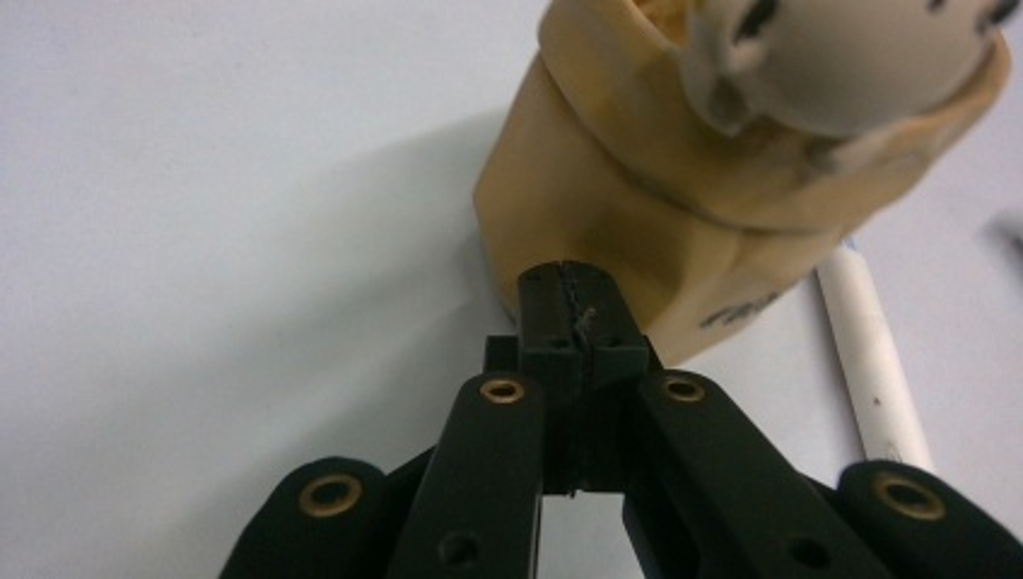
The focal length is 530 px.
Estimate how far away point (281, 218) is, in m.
0.135
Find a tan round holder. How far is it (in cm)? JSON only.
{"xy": [708, 213], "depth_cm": 7.7}
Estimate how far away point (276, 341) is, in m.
0.118
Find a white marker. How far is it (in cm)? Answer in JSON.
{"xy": [893, 440], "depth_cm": 12.1}
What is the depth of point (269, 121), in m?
0.151
